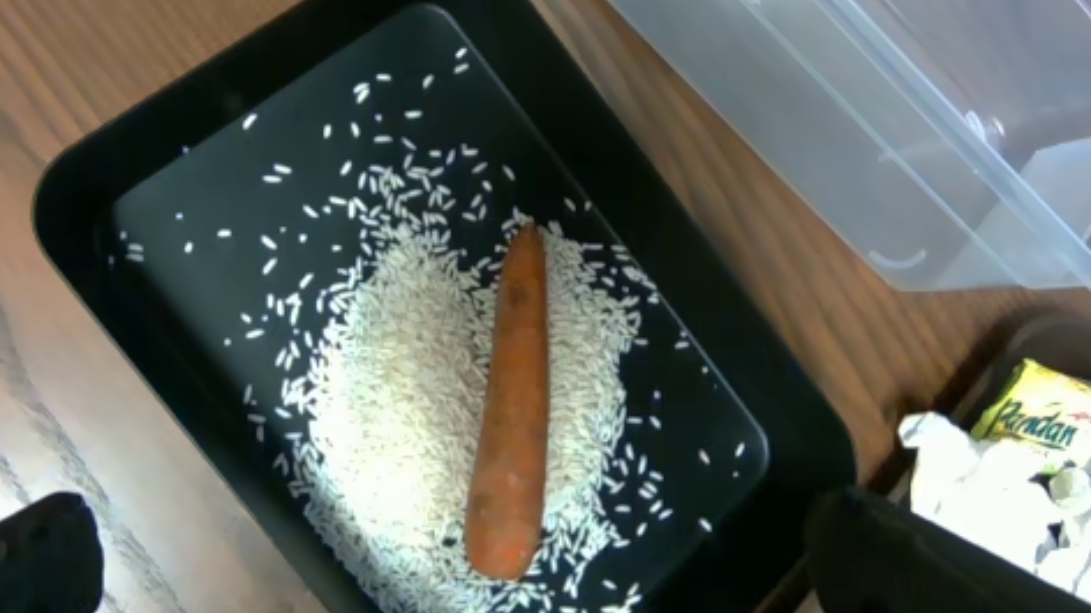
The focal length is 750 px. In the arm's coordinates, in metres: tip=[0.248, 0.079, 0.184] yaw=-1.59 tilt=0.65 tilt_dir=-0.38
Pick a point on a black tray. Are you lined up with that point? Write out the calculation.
Black tray: pixel (431, 1)
Spot straight below the gripper: (315, 427)
Offset right in the image: about 0.041 m
Offset up in the image: about 0.170 m
Image right, in the arm's axes = (cos(yaw), sin(yaw)) = (cos(-1.59), sin(-1.59)) = (-0.019, -1.000)
Image up, in the arm's axes = (-sin(yaw), cos(yaw)) = (1.000, -0.019)
Move = offset right * image right + offset up * image up = 0.041 * (-0.019, -1.000) + 0.170 * (1.000, -0.019) = (0.169, -0.044) m
Target = tip + move = (0.248, 0.079) + (0.169, -0.044) = (0.417, 0.035) m
Length of the move = sqrt(0.169^2 + (-0.044)^2) = 0.175 m
Lined up (within 0.02 m)? 0.175 >= 0.02, so no
